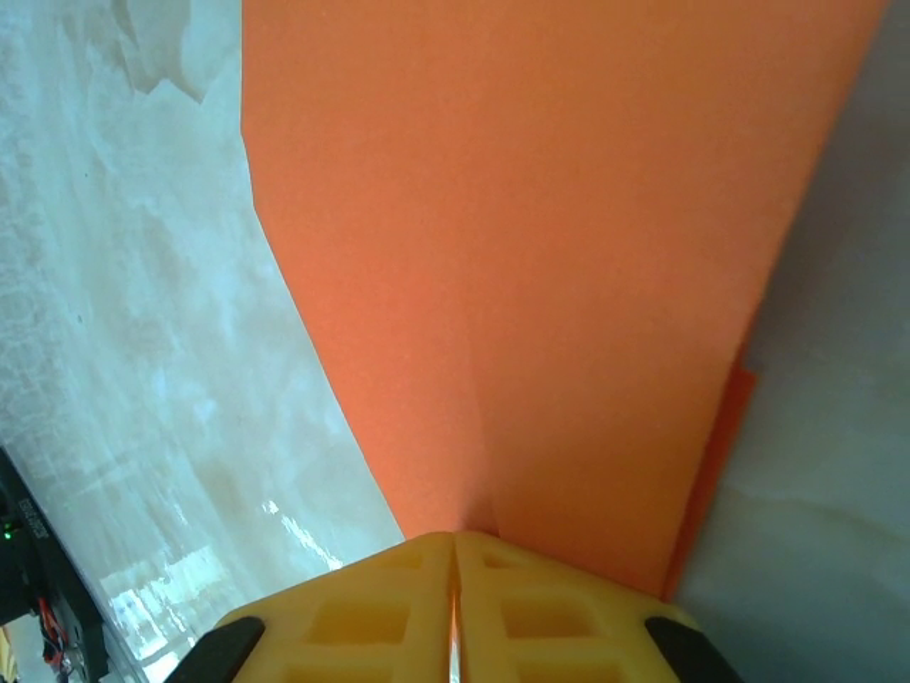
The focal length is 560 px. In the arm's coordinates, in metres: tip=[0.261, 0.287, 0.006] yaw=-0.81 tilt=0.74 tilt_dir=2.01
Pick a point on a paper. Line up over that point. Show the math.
Paper: pixel (541, 256)
Going straight down, the gripper lands at: (461, 557)
Offset right in the picture ≈ 0.015 m
Offset up in the picture ≈ 0.051 m
Picture right, in the arm's axes = (cos(yaw), sin(yaw)) = (cos(-0.81), sin(-0.81)) = (0.689, -0.724)
Picture up, in the arm's axes = (-sin(yaw), cos(yaw)) = (0.724, 0.689)
Move = offset right × picture right + offset up × picture up = 0.015 × (0.689, -0.724) + 0.051 × (0.724, 0.689) = (0.047, 0.024) m
New position = tip + move = (0.261, 0.287) + (0.047, 0.024) = (0.308, 0.311) m
Length of the move = √(0.047² + 0.024²) = 0.053 m
Lined up before the move (within 0.02 m)? 0.053 ≥ 0.02, so no
